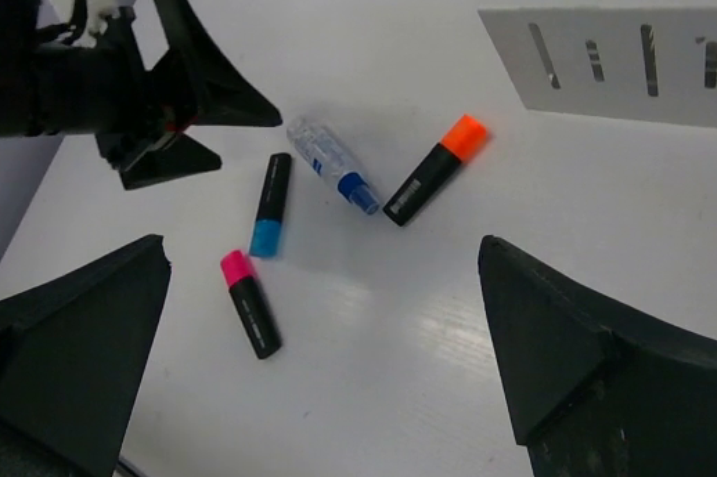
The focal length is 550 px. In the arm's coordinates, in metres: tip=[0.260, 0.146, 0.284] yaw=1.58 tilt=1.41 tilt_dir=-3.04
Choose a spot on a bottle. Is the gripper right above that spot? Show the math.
Bottle: at (317, 144)
Spot straight below the gripper: (545, 383)
Offset right in the image ≈ -0.156 m
Offset up in the image ≈ 0.211 m
Image right, in the arm's axes = (cos(yaw), sin(yaw)) = (cos(1.58), sin(1.58)) = (-0.009, 1.000)
Image up, in the arm's axes = (-sin(yaw), cos(yaw)) = (-1.000, -0.009)
Move = offset right × image right + offset up × image up = -0.156 × (-0.009, 1.000) + 0.211 × (-1.000, -0.009) = (-0.210, -0.158) m
Goal = tip + move = (0.260, 0.146) + (-0.210, -0.158) = (0.050, -0.012) m
Distance to move = √((-0.210)² + (-0.158)²) = 0.263 m
Lined up (within 0.02 m)? 0.263 ≥ 0.02, so no
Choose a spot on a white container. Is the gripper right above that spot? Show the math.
White container: at (627, 8)
Spot straight below the gripper: (545, 383)
Offset right in the image ≈ 0.099 m
Offset up in the image ≈ 0.162 m
Image right, in the arm's axes = (cos(yaw), sin(yaw)) = (cos(1.58), sin(1.58)) = (-0.009, 1.000)
Image up, in the arm's axes = (-sin(yaw), cos(yaw)) = (-1.000, -0.009)
Move = offset right × image right + offset up × image up = 0.099 × (-0.009, 1.000) + 0.162 × (-1.000, -0.009) = (-0.163, 0.098) m
Goal = tip + move = (0.260, 0.146) + (-0.163, 0.098) = (0.097, 0.244) m
Distance to move = √((-0.163)² + 0.098²) = 0.190 m
Lined up (within 0.02 m)? 0.190 ≥ 0.02, so no
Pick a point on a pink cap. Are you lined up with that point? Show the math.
Pink cap: at (237, 266)
Spot straight below the gripper: (545, 383)
Offset right in the image ≈ -0.251 m
Offset up in the image ≈ 0.118 m
Image right, in the arm's axes = (cos(yaw), sin(yaw)) = (cos(1.58), sin(1.58)) = (-0.009, 1.000)
Image up, in the arm's axes = (-sin(yaw), cos(yaw)) = (-1.000, -0.009)
Move = offset right × image right + offset up × image up = -0.251 × (-0.009, 1.000) + 0.118 × (-1.000, -0.009) = (-0.116, -0.252) m
Goal = tip + move = (0.260, 0.146) + (-0.116, -0.252) = (0.144, -0.106) m
Distance to move = √((-0.116)² + (-0.252)²) = 0.277 m
Lined up (within 0.02 m)? 0.277 ≥ 0.02, so no
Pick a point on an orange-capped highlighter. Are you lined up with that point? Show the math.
Orange-capped highlighter: at (467, 134)
Spot straight below the gripper: (545, 383)
Offset right in the image ≈ -0.024 m
Offset up in the image ≈ 0.187 m
Image right, in the arm's axes = (cos(yaw), sin(yaw)) = (cos(1.58), sin(1.58)) = (-0.009, 1.000)
Image up, in the arm's axes = (-sin(yaw), cos(yaw)) = (-1.000, -0.009)
Move = offset right × image right + offset up × image up = -0.024 × (-0.009, 1.000) + 0.187 × (-1.000, -0.009) = (-0.187, -0.026) m
Goal = tip + move = (0.260, 0.146) + (-0.187, -0.026) = (0.073, 0.120) m
Distance to move = √((-0.187)² + (-0.026)²) = 0.189 m
Lined up (within 0.02 m)? 0.189 ≥ 0.02, so no
